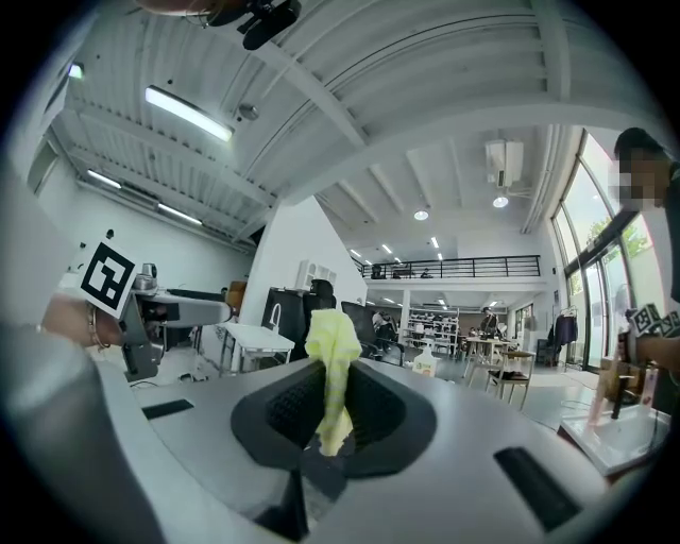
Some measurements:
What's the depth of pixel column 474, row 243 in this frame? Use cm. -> The camera is 475.6 cm from pixel column 474, row 243.
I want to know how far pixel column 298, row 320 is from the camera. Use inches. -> I'd estimate 71.0 in.
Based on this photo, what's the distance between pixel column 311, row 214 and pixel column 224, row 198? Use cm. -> Looks like 190.4 cm.
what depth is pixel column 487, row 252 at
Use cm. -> Pixel column 487, row 252 sits about 439.6 cm away.
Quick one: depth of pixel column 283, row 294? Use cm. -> Pixel column 283, row 294 sits about 200.2 cm away.
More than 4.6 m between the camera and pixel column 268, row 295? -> no
